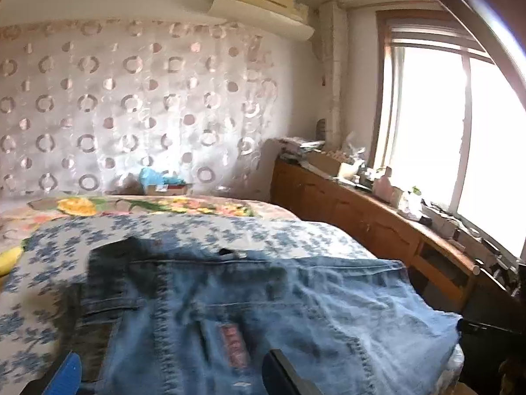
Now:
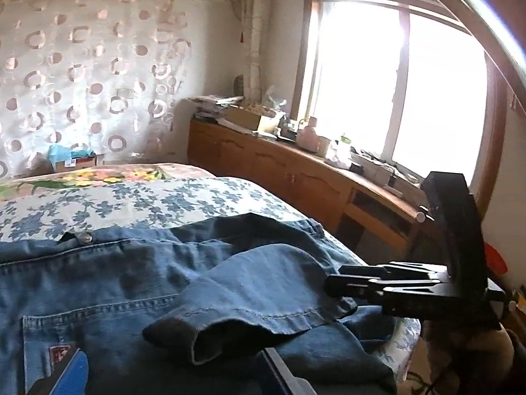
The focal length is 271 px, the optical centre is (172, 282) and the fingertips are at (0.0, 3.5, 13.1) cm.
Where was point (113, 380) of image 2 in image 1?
[268, 350]
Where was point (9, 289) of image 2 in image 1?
[184, 280]
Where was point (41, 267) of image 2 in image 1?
[208, 269]
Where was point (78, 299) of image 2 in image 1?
[235, 296]
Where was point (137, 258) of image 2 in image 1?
[276, 274]
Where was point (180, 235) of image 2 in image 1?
[298, 264]
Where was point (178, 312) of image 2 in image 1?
[305, 314]
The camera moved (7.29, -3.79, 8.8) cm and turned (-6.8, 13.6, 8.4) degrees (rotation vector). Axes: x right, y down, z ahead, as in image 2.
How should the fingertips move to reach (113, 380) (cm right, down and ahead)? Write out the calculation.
Same point in image 1: (268, 350)
Lens distortion: too large to triangulate
Estimated depth ≈ 16.2 cm
Right of the camera ≈ -3.7 cm
Down from the camera ≈ 6.2 cm
Offset = (right, down, depth) - fingertips = (-3.7, 6.2, 16.2) - (0.0, 3.5, 13.1) = (-3.7, 2.7, 3.1) cm
Between the fingers? no
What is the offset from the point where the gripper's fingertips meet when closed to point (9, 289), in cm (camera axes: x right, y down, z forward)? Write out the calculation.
Same point in image 1: (184, 280)
Lens distortion: too large to triangulate
Estimated depth ≈ 19.1 cm
Right of the camera ≈ -13.1 cm
Down from the camera ≈ 0.6 cm
Offset = (right, down, depth) - fingertips = (-13.1, 0.6, 19.1) - (0.0, 3.5, 13.1) = (-13.1, -2.9, 6.0) cm
Between the fingers? no
